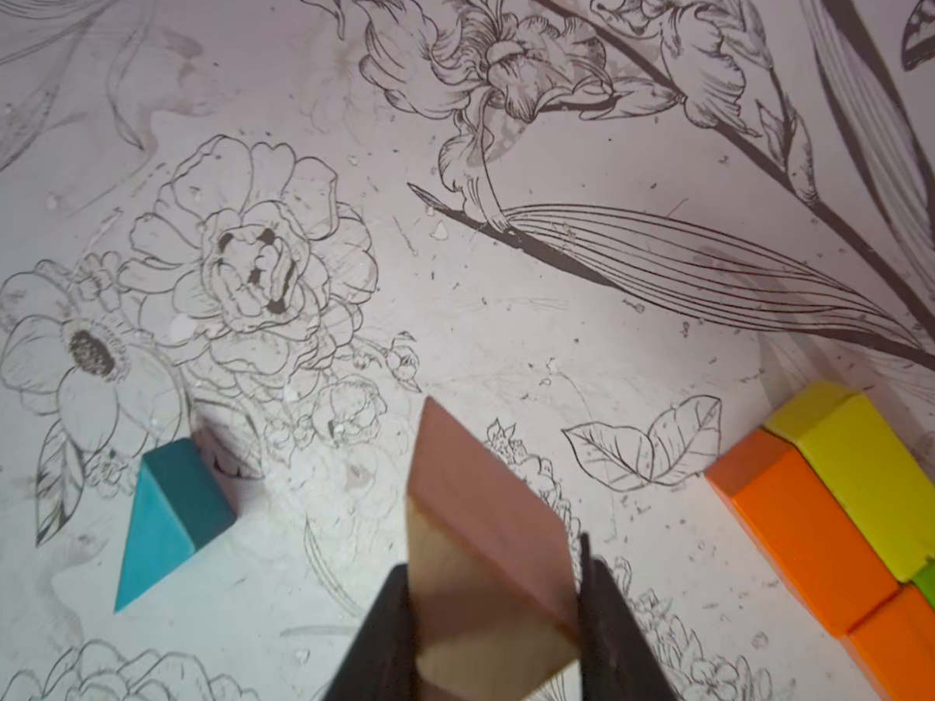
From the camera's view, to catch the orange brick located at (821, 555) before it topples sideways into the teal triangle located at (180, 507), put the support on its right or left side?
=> left
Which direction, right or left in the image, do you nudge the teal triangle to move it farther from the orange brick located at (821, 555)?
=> left
